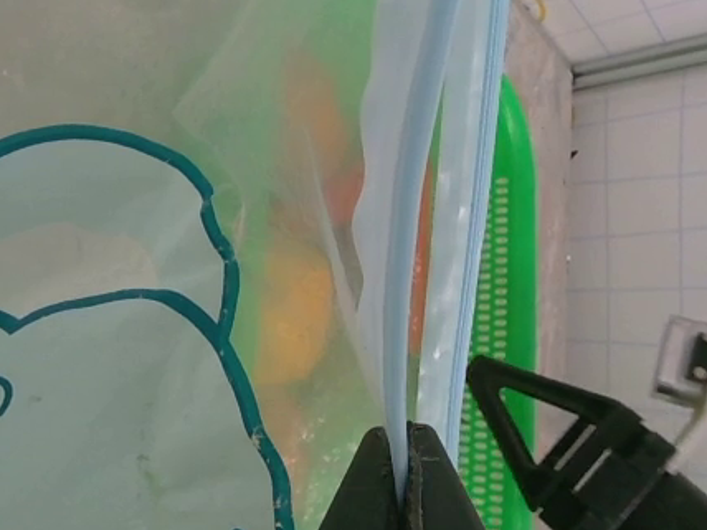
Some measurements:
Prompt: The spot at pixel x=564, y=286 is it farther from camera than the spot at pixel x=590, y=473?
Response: Yes

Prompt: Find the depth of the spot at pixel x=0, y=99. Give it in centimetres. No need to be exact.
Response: 28

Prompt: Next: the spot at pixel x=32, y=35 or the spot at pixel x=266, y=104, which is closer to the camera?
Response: spot at pixel x=32, y=35

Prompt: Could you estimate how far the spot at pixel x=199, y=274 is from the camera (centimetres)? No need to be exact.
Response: 31

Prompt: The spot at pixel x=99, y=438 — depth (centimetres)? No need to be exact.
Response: 27

